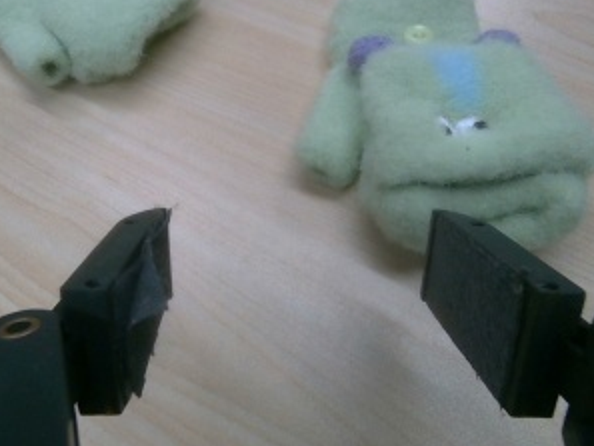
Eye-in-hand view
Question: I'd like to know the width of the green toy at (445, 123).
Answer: About 11 centimetres.

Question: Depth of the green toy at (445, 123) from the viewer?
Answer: About 13 centimetres.

